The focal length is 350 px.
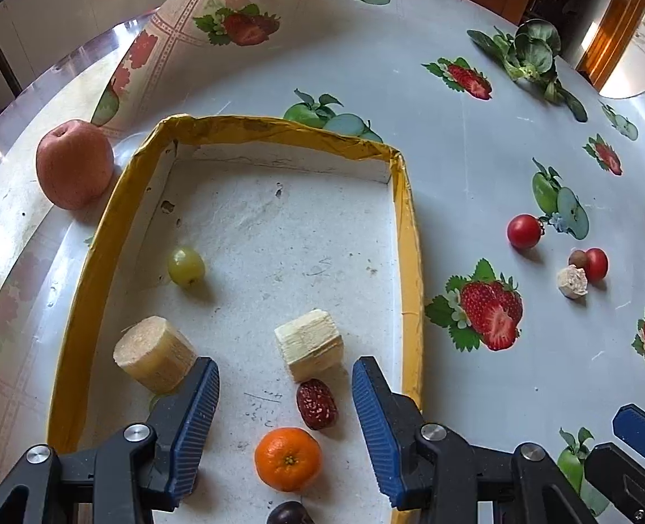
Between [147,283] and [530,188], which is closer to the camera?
[147,283]

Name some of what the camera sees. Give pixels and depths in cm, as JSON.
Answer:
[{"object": "fruit-print tablecloth", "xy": [444, 176], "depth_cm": 29.4}]

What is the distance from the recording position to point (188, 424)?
78mm

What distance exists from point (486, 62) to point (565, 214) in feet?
0.726

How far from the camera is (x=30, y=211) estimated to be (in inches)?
10.48

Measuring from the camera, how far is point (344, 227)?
256mm

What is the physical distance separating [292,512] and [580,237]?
36.4 cm

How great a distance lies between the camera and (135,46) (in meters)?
0.251

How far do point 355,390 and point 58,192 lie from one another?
253 millimetres

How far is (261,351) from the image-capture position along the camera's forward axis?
206mm

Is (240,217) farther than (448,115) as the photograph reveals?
No

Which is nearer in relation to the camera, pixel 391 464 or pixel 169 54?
pixel 391 464

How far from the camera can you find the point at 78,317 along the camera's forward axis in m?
0.156

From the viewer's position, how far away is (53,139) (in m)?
0.196

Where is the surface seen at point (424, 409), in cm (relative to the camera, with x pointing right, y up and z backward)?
(6.8, -9.3, -20.3)

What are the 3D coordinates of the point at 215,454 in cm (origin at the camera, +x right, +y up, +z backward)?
(-5.9, -11.1, -17.2)

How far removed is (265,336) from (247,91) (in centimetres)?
23.0

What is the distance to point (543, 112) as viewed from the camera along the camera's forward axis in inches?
14.31
